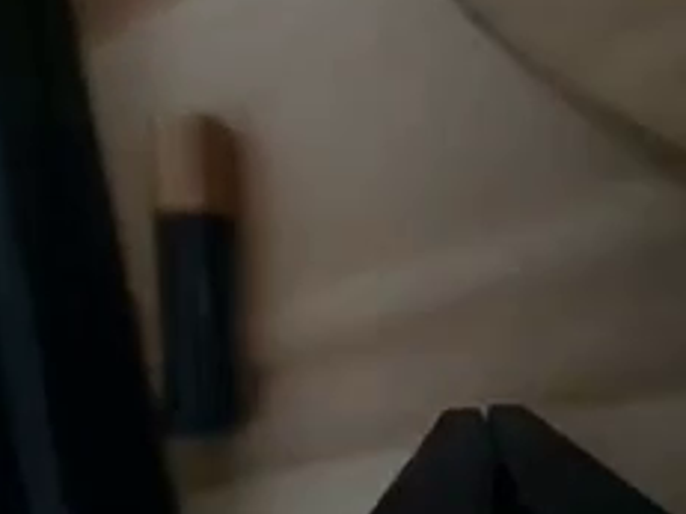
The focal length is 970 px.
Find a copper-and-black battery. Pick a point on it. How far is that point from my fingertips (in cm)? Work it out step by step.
Where the fingertips would meet: pixel (472, 455), depth ≈ 11.0 cm
Copper-and-black battery: pixel (194, 191), depth ≈ 13.1 cm
Ahead = object depth - fingertip depth = 13.1 - 11.0 = 2.1 cm
Right of the fingertips ≈ -3.6 cm
Down from the fingertips ≈ -3.2 cm
Total distance = sqrt(ahead^2 + right^2 + down^2) = sqrt(2.1^2 + (-3.6)^2 + (-3.2)^2) = 5.3 cm
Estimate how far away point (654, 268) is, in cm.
10.7
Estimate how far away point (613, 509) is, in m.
0.078
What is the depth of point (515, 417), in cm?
10.2
